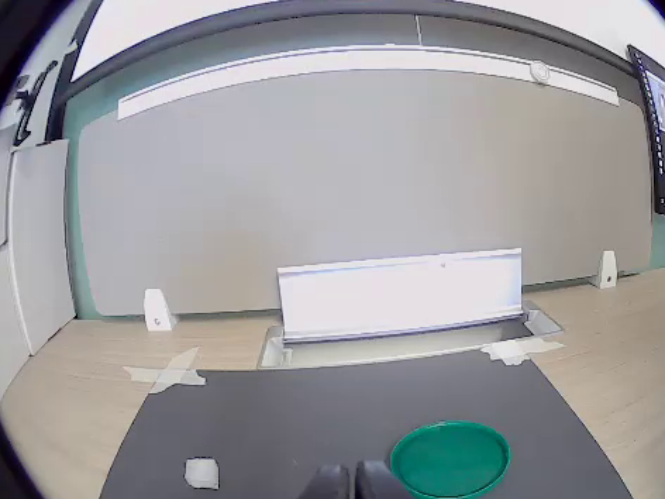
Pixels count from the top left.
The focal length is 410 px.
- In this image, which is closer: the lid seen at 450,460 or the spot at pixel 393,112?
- In the depth comparison of the lid seen at 450,460 and the spot at pixel 393,112, the closer one is the lid seen at 450,460.
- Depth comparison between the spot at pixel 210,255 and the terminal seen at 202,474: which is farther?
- Of the spot at pixel 210,255 and the terminal seen at 202,474, the camera is farther from the spot at pixel 210,255.
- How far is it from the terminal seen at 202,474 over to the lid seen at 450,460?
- A string stretched from the terminal seen at 202,474 to the lid seen at 450,460 would measure 17.6 cm.
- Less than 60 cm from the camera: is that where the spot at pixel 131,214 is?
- Yes
